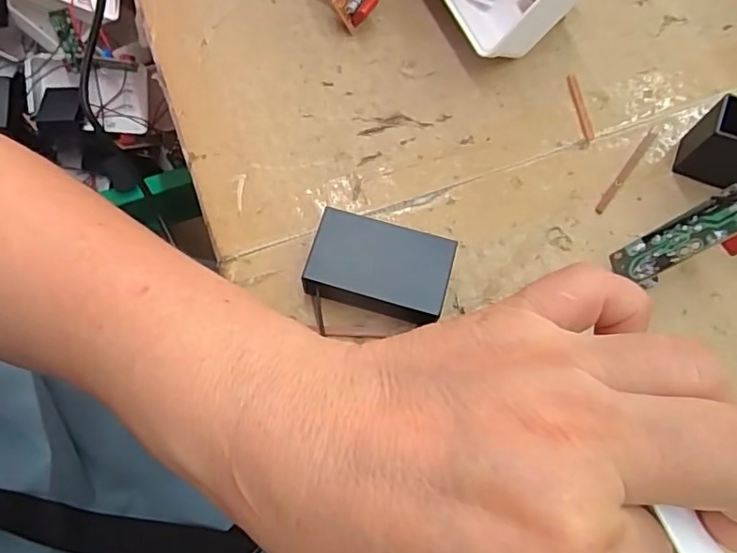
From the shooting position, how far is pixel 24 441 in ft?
0.961

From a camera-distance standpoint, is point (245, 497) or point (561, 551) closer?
point (561, 551)

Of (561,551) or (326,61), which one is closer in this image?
(561,551)

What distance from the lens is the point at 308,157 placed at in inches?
8.59

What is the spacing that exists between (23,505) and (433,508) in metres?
0.266

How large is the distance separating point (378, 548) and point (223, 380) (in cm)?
5.5

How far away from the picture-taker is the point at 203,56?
23.2cm

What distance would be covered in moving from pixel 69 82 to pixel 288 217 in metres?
0.335

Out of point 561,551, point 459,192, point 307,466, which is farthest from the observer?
point 459,192

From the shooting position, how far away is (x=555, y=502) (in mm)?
102

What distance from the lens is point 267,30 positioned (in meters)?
0.239

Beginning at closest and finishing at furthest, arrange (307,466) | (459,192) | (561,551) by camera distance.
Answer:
(561,551), (307,466), (459,192)

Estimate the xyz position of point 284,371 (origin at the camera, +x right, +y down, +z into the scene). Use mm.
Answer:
(-22, 24, 138)

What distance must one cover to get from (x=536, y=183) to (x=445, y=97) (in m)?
0.052

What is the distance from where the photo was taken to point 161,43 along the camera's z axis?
0.772 feet

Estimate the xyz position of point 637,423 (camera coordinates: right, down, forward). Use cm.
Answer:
(5.6, 3.1, 11.4)

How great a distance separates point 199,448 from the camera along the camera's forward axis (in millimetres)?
132

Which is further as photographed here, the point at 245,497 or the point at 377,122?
the point at 377,122

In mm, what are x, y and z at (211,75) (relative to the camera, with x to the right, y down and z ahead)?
(-67, -85, 230)

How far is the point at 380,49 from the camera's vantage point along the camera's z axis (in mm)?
237

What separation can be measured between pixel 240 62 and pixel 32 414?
0.231 meters

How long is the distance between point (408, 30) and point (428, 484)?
0.199m

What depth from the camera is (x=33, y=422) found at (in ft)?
0.992
